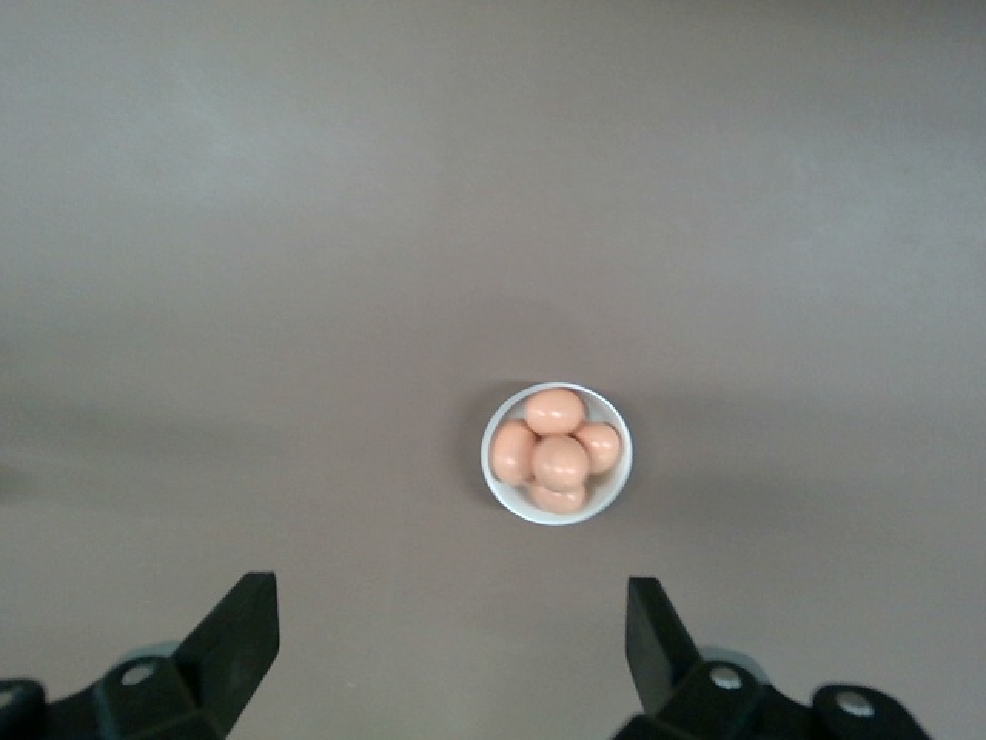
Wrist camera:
[request] If the egg at (552, 412) is the target, is a rightward correction in the camera view the wrong move?
A. yes
B. no
[reply] B. no
[request] To come at the egg at (552, 412) from its side facing the gripper, should you approach it from its right or left, in the camera's view?
A. right
B. left
[reply] B. left
